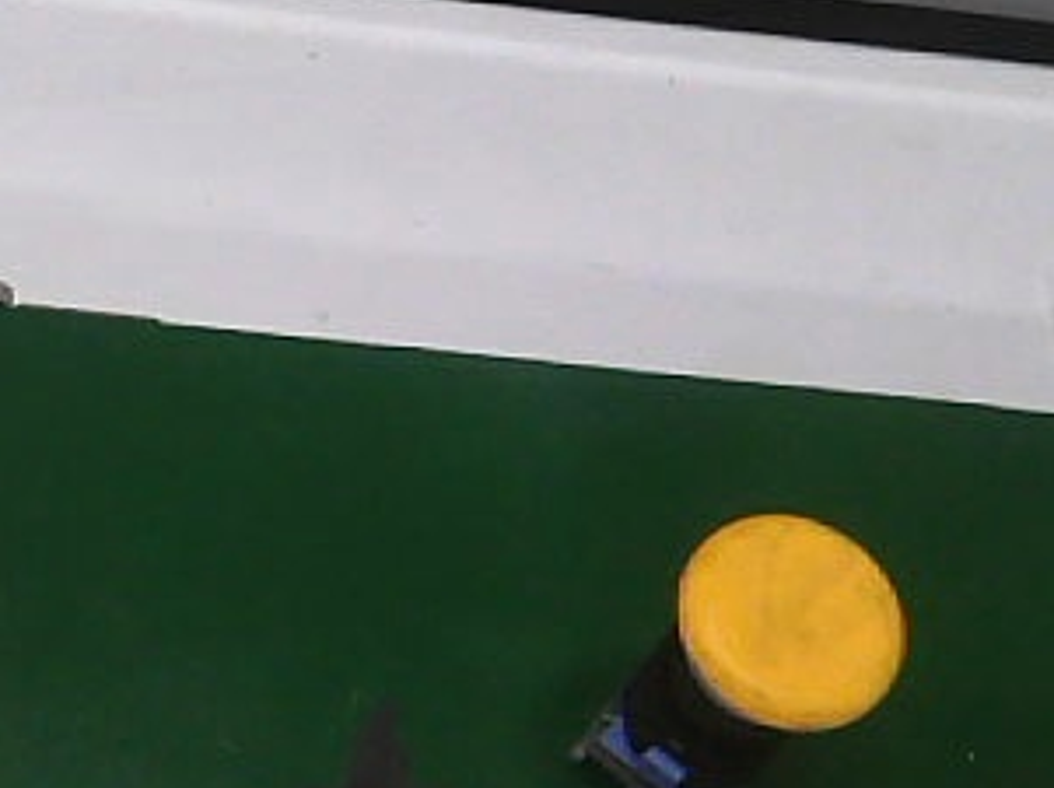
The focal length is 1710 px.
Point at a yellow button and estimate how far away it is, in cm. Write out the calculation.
Position in the image: (793, 618)
Edge pixels: (681, 623), (905, 623)
Apparent size = 905 - 681 = 224 px
True size ≈ 3.5 cm
Depth = focal length * true size / apparent size = 1710 * 3.5 / 224 = 26.7 cm
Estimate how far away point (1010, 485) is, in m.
0.39
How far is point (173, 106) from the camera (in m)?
0.49
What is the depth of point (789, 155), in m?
0.51
